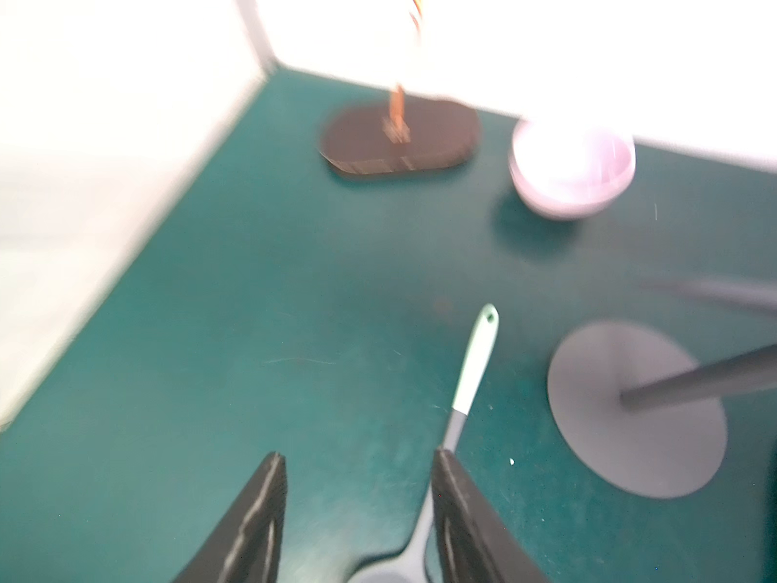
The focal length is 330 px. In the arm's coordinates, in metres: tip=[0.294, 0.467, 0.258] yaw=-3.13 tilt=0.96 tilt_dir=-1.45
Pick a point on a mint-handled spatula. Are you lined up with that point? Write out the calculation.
Mint-handled spatula: pixel (409, 563)
Where the gripper would land if lowered straight down: (393, 470)
Error right in the image ~ 0.010 m
Error up in the image ~ -0.064 m
Image right, in the arm's axes = (cos(yaw), sin(yaw)) = (cos(-3.13), sin(-3.13)) = (-1.000, -0.012)
Image up, in the arm's axes = (-sin(yaw), cos(yaw)) = (0.012, -1.000)
Move = error right * image right + error up * image up = 0.010 * (-1.000, -0.012) + (-0.064) * (0.012, -1.000) = (-0.011, 0.064) m
Target = tip + move = (0.294, 0.467) + (-0.011, 0.064) = (0.283, 0.531) m
Length of the move = sqrt((-0.011)**2 + 0.064**2) = 0.065 m
Lined up (within 0.02 m)? 0.065 >= 0.02, so no
